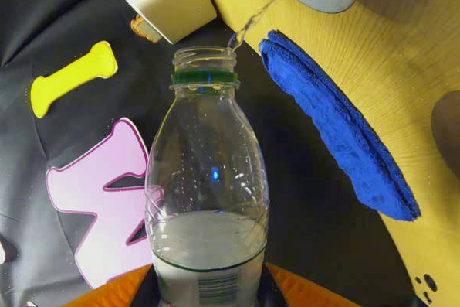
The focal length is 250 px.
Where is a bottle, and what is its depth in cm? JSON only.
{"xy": [206, 213], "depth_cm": 9.6}
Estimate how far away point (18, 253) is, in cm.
52.1
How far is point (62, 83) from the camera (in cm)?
54.3
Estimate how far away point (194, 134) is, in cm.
9.7
